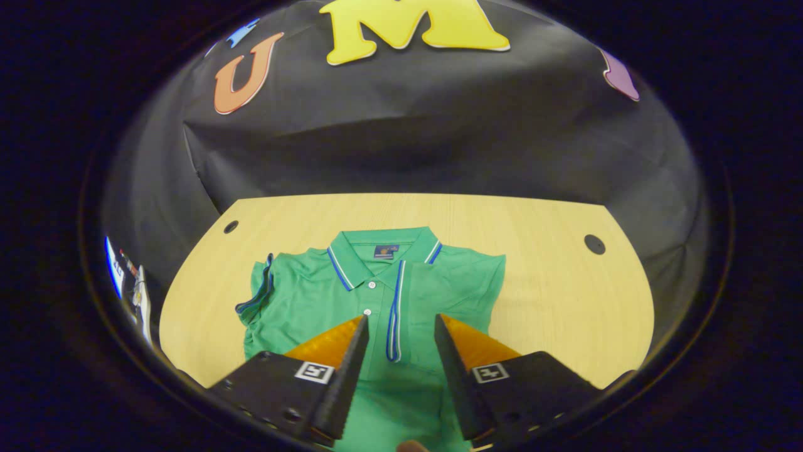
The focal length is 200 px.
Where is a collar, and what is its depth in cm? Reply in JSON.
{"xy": [352, 272], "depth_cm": 25.5}
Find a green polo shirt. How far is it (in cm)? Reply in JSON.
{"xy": [389, 275], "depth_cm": 24.6}
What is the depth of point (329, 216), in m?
0.373
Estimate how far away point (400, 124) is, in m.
0.324
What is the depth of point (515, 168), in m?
0.340
